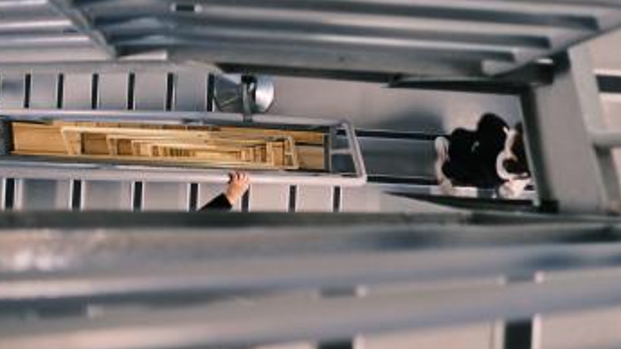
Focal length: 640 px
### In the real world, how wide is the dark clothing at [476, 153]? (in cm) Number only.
39

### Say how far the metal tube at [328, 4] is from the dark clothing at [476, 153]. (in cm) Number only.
197

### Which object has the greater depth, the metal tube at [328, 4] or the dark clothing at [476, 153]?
dark clothing

